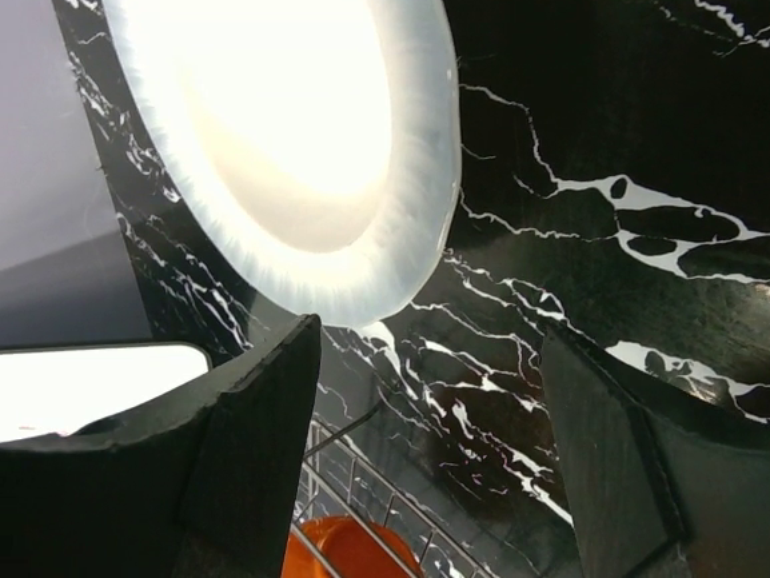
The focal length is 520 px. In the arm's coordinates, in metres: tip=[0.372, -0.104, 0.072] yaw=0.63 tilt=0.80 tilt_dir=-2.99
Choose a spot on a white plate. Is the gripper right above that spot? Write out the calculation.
White plate: pixel (282, 124)
Where the gripper would land: (539, 254)
Offset right in the image ~ -0.121 m
Offset up in the image ~ 0.029 m
Image right, in the arm's axes = (cos(yaw), sin(yaw)) = (cos(0.63), sin(0.63)) = (0.808, 0.589)
Image up, in the arm's axes = (-sin(yaw), cos(yaw)) = (-0.589, 0.808)
Move = offset right * image right + offset up * image up = -0.121 * (0.808, 0.589) + 0.029 * (-0.589, 0.808) = (-0.115, -0.048) m
New position = tip + move = (0.372, -0.104) + (-0.115, -0.048) = (0.257, -0.152) m
Distance to move = sqrt((-0.115)**2 + (-0.048)**2) = 0.125 m
Lined up (within 0.02 m)? 0.125 >= 0.02, so no
